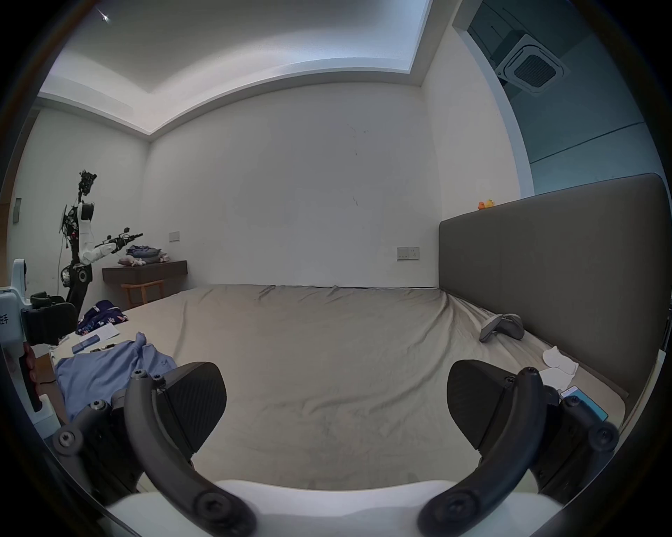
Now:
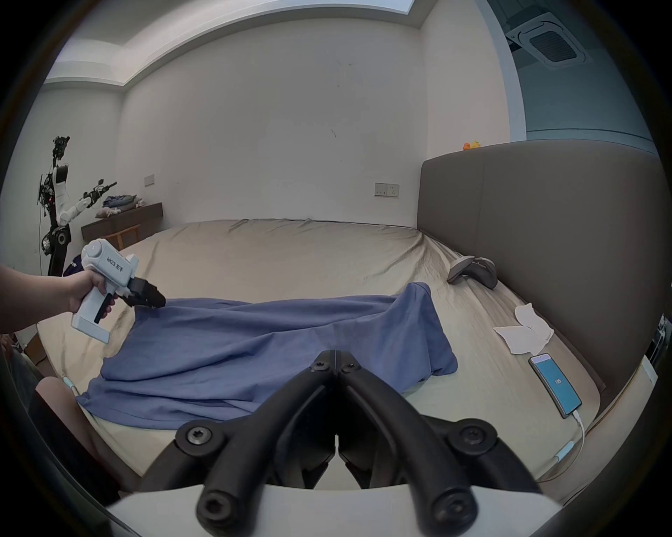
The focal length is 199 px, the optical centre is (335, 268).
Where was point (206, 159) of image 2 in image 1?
[233, 223]
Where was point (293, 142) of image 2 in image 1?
[318, 211]
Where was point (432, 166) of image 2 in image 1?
[450, 228]
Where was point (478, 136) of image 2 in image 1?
[490, 194]
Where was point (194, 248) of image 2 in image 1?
[227, 315]
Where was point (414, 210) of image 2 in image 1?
[435, 270]
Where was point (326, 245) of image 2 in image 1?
[361, 315]
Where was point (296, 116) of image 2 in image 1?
[320, 185]
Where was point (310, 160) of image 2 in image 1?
[334, 229]
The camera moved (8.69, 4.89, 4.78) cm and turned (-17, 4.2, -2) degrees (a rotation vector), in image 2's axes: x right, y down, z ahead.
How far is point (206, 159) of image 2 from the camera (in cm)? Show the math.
In image 1: (233, 223)
Lens distortion: too large to triangulate
Depth by eye ≈ 120.0 cm
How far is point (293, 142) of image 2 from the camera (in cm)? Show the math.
In image 1: (318, 211)
Lens distortion: too large to triangulate
Depth by eye ≈ 118.6 cm
